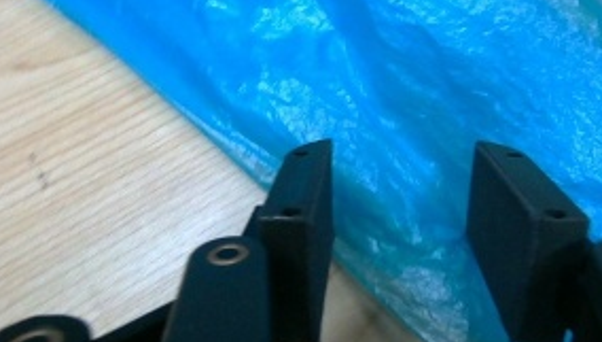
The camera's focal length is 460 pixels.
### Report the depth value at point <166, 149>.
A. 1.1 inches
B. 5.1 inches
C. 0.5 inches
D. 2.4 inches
B

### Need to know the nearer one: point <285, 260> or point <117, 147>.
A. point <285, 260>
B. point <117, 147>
A

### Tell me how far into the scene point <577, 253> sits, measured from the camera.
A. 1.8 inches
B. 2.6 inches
B

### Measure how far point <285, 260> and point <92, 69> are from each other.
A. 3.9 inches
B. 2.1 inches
A

